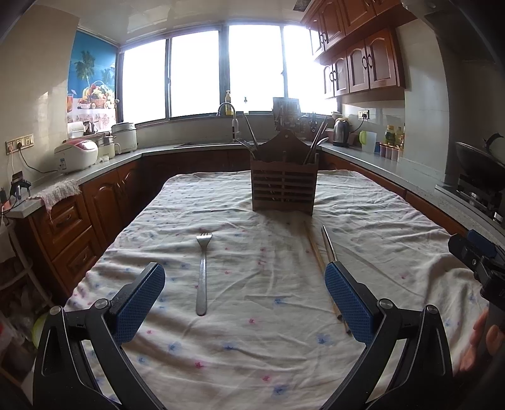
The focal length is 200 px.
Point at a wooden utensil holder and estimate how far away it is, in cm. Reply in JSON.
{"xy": [279, 185], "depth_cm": 42.3}
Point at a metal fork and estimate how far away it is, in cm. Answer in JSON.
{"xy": [204, 238], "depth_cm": 33.0}
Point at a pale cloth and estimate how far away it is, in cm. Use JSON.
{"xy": [270, 343], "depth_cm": 16.0}
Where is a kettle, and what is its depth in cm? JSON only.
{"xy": [341, 138], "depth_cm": 138.3}
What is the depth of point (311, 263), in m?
0.28
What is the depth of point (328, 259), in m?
0.28
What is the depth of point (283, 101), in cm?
158.7
